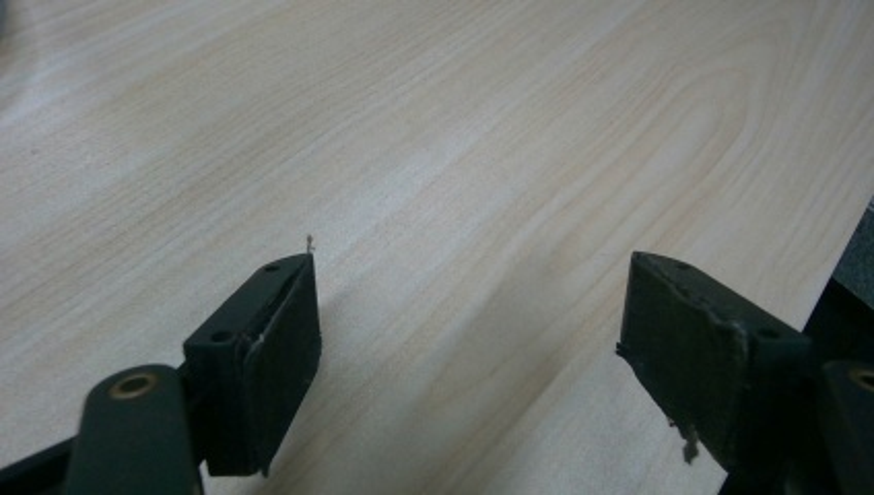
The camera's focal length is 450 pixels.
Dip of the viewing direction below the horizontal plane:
66°
